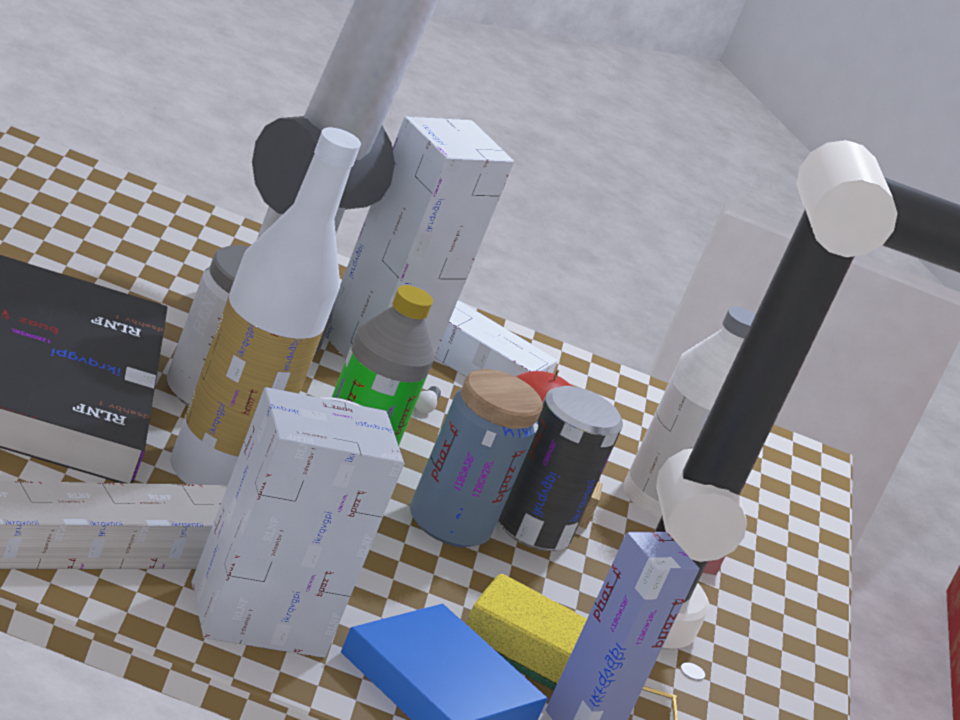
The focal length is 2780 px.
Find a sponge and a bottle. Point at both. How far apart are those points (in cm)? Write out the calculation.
Sponge: at (526, 629), depth ≈ 206.0 cm
Bottle: at (390, 359), depth ≈ 219.3 cm
Gap in the image plane ≈ 22.6 cm
Depth gap = 219.3 − 206.0 = 13.3 cm
Total distance = √(gap in the image plane² + depth gap²) = √(22.6² + 13.3²) = 26.2 cm
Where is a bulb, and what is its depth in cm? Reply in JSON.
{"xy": [428, 400], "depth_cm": 235.4}
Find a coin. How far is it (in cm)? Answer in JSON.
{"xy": [692, 671], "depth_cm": 215.7}
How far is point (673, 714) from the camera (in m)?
2.095
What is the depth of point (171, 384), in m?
2.237
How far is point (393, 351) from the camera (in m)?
2.194
